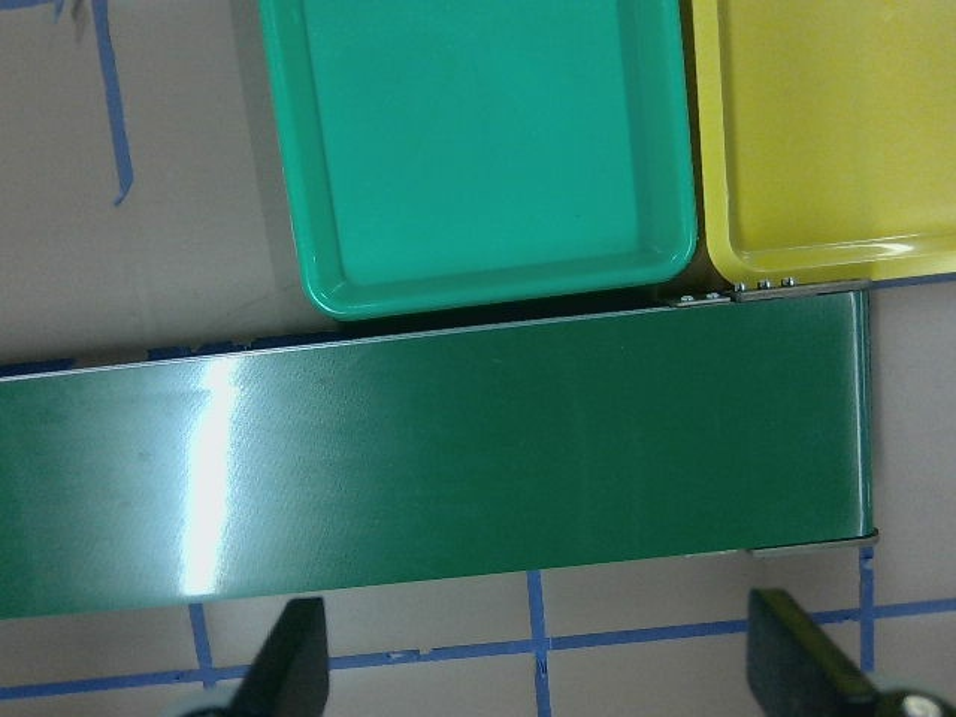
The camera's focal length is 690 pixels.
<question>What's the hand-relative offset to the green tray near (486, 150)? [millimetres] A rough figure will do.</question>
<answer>Left: 10 mm / up: 160 mm / forward: 313 mm</answer>
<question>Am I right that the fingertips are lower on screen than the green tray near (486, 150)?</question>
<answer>Yes</answer>
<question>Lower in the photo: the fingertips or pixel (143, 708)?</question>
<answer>Pixel (143, 708)</answer>
